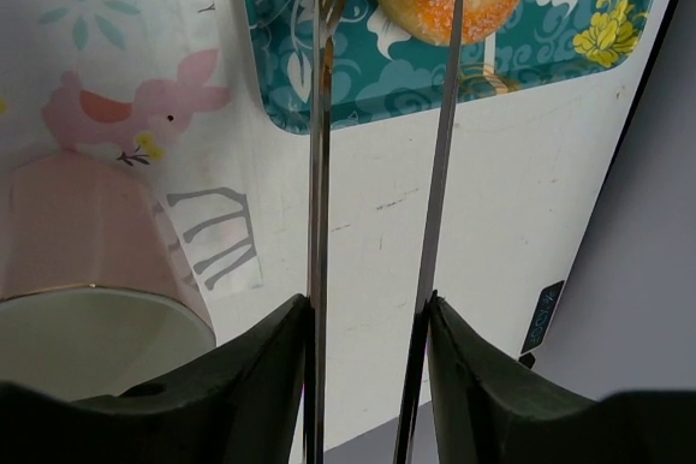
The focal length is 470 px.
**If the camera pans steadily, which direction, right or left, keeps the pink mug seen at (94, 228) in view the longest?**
Left

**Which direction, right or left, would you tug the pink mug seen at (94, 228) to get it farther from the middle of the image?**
Left

